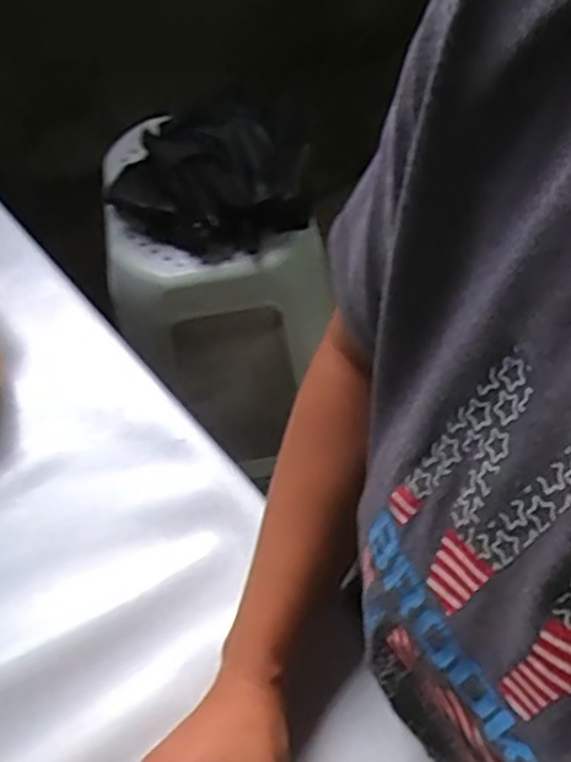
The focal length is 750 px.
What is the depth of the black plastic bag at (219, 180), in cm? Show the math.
Opposite edges: (104, 198), (307, 198)
Actual span ≈ 25.6 cm
Span in pixels = 307 − 104 = 203 px
Depth = focal length × actual span / span in pixels = 750 × 25.6 / 203 = 94.6 cm
